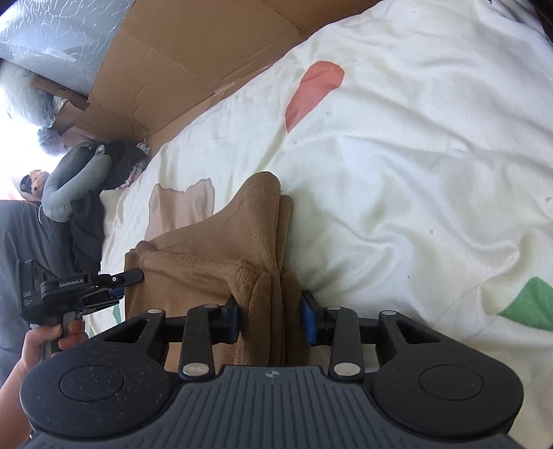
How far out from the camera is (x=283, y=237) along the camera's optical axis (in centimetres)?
15.1

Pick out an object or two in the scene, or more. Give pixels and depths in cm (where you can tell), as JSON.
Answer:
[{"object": "bed", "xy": [397, 173], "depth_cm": 12.9}, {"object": "brown fleece garment", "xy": [214, 263]}]

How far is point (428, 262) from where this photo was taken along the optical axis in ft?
0.34

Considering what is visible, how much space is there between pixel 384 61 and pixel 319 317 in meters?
0.18

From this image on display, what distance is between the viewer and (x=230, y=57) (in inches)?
12.38

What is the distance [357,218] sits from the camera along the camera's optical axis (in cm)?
14.0

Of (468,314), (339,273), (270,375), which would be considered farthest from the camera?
(339,273)

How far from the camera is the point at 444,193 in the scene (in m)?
0.11

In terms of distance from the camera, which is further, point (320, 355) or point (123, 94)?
point (123, 94)

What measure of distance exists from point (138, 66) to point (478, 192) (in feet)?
1.73

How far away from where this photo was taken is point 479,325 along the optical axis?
75 millimetres

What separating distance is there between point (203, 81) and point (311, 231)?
383 mm

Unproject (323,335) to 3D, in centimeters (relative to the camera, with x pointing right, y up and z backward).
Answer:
(1.8, -3.8, -9.0)

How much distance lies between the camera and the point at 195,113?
0.45 m

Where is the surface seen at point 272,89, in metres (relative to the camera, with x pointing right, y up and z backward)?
(-0.005, 0.156, -0.245)

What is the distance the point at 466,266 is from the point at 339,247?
71 millimetres

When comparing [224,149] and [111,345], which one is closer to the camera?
[111,345]

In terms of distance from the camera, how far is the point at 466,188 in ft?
0.32
